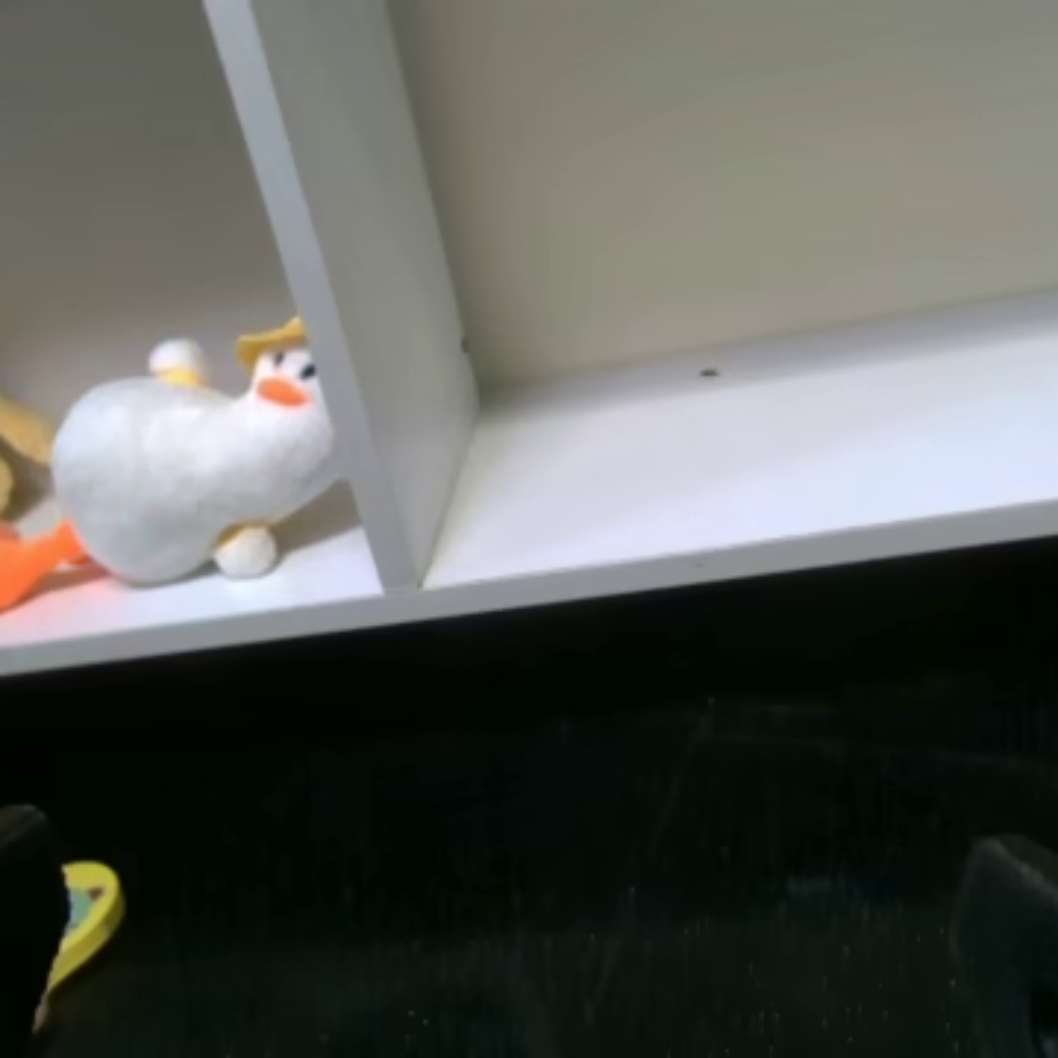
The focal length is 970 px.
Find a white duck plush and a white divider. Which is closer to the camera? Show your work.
White duck plush: at (189, 465), depth ≈ 33.4 cm
White divider: at (307, 48), depth ≈ 28.2 cm
Comparison: 28.2 < 33.4
Closer to the camera: white divider
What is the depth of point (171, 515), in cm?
34.1
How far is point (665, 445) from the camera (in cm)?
38.3
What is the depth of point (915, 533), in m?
0.295
